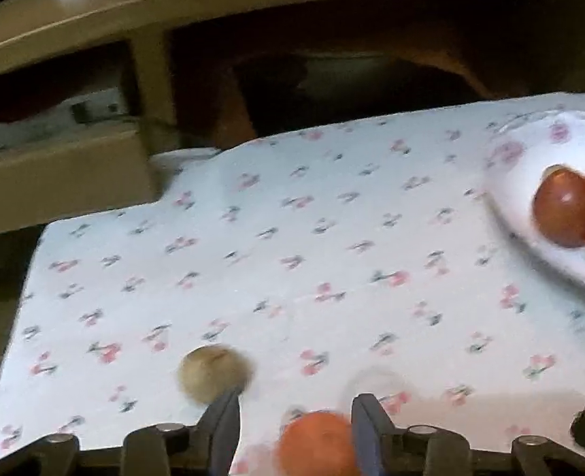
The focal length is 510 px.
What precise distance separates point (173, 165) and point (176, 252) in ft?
0.290

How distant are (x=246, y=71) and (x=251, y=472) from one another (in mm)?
318

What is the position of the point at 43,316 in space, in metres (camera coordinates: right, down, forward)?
(-0.144, 0.043, 0.266)

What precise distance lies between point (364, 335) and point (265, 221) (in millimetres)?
103

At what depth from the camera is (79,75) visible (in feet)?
1.142

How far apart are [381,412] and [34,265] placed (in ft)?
0.861

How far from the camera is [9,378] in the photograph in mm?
235

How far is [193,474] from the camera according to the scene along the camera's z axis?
9.5cm

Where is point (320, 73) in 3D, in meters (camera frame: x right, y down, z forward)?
(0.025, -0.151, 0.446)

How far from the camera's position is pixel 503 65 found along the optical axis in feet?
1.619

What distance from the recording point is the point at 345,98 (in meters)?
0.459

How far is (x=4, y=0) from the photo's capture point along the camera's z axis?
0.409 m

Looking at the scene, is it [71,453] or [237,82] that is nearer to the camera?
[71,453]

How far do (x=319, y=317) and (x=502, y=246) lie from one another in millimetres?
118

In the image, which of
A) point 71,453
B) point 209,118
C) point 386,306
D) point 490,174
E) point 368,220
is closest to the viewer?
point 71,453

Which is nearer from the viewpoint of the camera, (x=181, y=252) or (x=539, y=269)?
(x=539, y=269)

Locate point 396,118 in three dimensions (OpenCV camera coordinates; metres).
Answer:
(0.081, -0.095, 0.389)

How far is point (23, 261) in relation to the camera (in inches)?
19.78

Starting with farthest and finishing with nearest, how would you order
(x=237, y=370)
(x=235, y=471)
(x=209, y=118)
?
(x=209, y=118), (x=237, y=370), (x=235, y=471)

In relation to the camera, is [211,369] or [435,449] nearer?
[435,449]

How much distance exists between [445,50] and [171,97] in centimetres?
23.3

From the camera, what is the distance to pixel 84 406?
22.0cm

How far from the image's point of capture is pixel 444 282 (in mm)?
264
